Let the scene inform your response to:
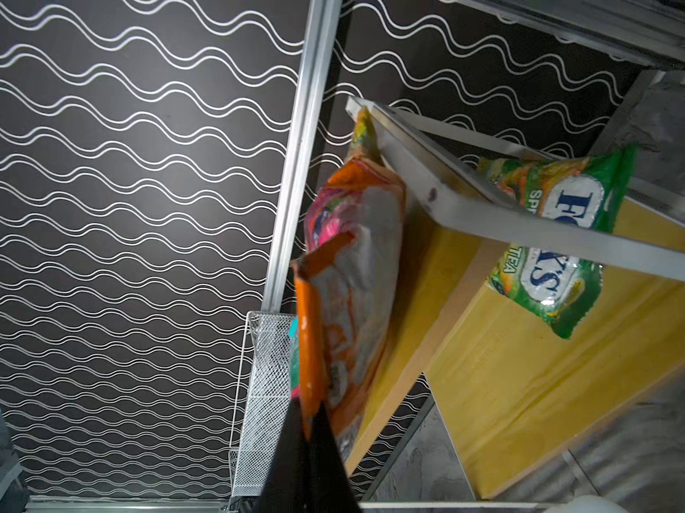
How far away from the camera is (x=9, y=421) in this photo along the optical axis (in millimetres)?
572

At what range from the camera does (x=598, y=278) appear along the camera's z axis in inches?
9.11

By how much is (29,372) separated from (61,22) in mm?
627

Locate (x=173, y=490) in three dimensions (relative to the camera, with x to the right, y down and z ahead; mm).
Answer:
(-491, 634, 787)

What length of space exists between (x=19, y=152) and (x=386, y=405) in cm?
51.3

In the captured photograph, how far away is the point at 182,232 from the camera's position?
1.362ft

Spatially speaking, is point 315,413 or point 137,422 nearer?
point 315,413

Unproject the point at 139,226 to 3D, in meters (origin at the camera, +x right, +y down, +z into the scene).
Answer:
(-0.309, -0.042, 0.399)

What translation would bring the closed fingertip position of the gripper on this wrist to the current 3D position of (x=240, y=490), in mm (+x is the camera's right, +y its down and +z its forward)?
(-189, 383, 457)

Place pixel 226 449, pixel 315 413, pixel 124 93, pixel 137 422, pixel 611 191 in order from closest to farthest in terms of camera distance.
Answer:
pixel 315 413 → pixel 611 191 → pixel 124 93 → pixel 137 422 → pixel 226 449

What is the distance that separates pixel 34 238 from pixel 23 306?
6.02 inches

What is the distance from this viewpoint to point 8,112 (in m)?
0.295

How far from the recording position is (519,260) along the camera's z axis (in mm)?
276

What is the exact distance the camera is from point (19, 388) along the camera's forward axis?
533mm

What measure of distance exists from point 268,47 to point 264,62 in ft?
0.048

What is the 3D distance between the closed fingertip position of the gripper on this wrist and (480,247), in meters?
0.090

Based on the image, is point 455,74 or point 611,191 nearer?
point 611,191

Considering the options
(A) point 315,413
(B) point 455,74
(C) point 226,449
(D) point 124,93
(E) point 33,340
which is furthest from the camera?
(C) point 226,449

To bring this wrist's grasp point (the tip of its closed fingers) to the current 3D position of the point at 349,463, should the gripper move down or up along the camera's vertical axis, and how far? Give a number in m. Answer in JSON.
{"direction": "down", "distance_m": 0.099}

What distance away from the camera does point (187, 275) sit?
1.504 ft

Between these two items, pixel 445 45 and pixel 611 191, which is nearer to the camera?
pixel 611 191

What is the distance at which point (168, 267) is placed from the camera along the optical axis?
443 mm

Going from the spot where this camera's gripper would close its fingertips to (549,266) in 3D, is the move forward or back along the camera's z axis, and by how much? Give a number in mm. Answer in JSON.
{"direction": "forward", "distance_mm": 163}

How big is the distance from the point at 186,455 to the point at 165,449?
0.058 metres

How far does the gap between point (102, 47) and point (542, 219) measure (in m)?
0.434

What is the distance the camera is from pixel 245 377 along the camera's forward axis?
2.004 ft

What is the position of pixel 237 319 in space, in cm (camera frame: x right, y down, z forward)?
(-20.1, 11.2, 52.6)
